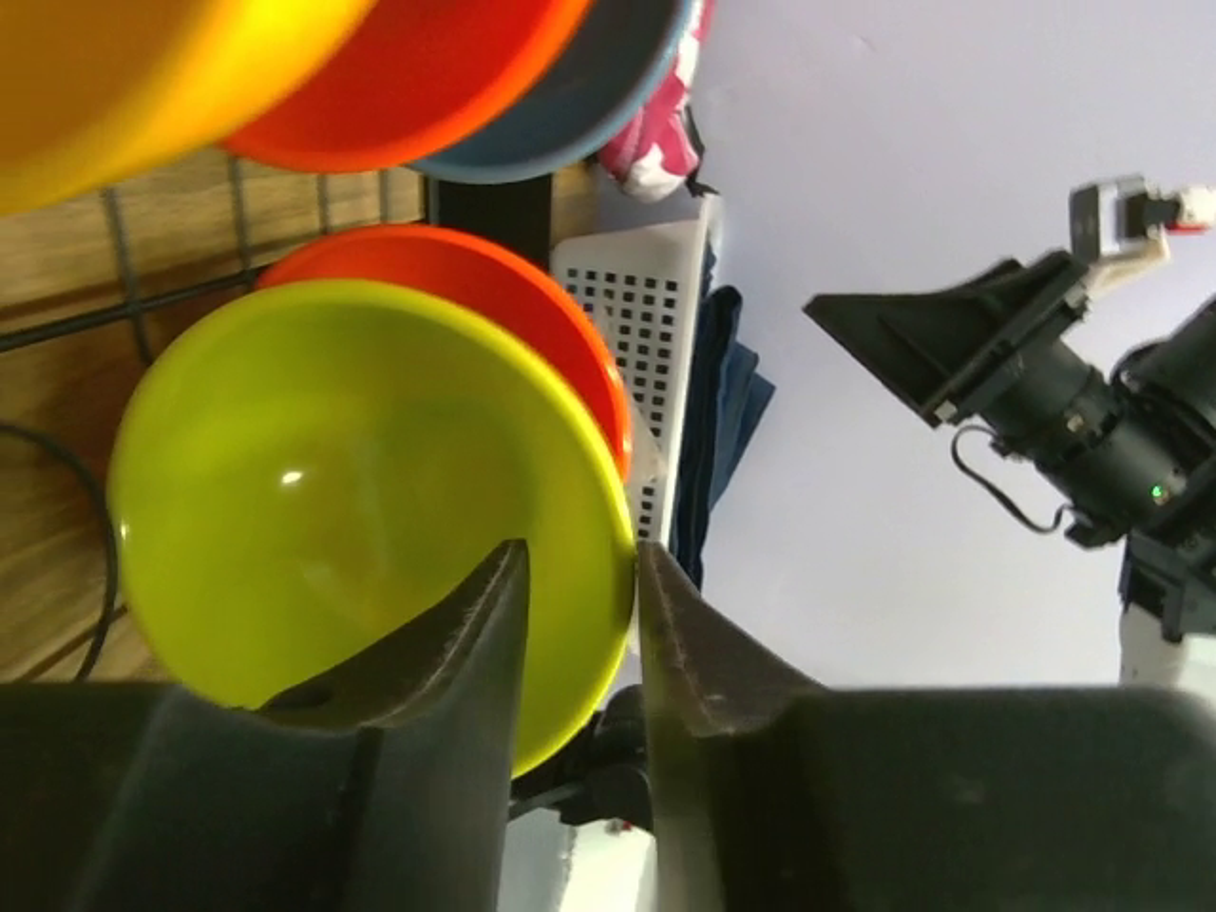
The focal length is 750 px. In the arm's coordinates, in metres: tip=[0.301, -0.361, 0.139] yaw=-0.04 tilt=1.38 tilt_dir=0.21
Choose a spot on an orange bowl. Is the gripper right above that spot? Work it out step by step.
Orange bowl: at (458, 266)
Going straight down, the gripper lands at: (581, 558)
Gap right in the picture ≈ 0.061 m, ignoring height (the point only appears left of the landing spot because of the viewpoint)
Gap up in the picture ≈ 0.034 m
Picture right, in the arm's axes = (cos(yaw), sin(yaw)) = (cos(-0.04), sin(-0.04)) = (0.999, -0.040)
Picture up, in the arm's axes = (-sin(yaw), cos(yaw)) = (0.040, 0.999)
Move = gap right · picture right + gap up · picture up = 0.061 · (0.999, -0.040) + 0.034 · (0.040, 0.999) = (0.062, 0.032) m
New position = tip + move = (0.301, -0.361) + (0.062, 0.032) = (0.363, -0.329) m
Length of the move = √(0.062² + 0.032²) = 0.070 m
Lined up (within 0.02 m)? 0.070 ≥ 0.02, so no
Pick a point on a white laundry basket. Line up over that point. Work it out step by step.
White laundry basket: at (635, 280)
Going straight down, the gripper lands at: (581, 558)
Gap right in the picture ≈ 0.334 m
Gap up in the picture ≈ -0.077 m, ignoring height (the point only appears above the landing spot because of the viewpoint)
Picture right, in the arm's axes = (cos(yaw), sin(yaw)) = (cos(-0.04), sin(-0.04)) = (0.999, -0.040)
Picture up, in the arm's axes = (-sin(yaw), cos(yaw)) = (0.040, 0.999)
Move = gap right · picture right + gap up · picture up = 0.334 · (0.999, -0.040) + (-0.077) · (0.040, 0.999) = (0.331, -0.090) m
New position = tip + move = (0.301, -0.361) + (0.331, -0.090) = (0.632, -0.451) m
Length of the move = √(0.331² + (-0.090)²) = 0.343 m
Lined up before the move (within 0.02 m)? 0.343 ≥ 0.02, so no
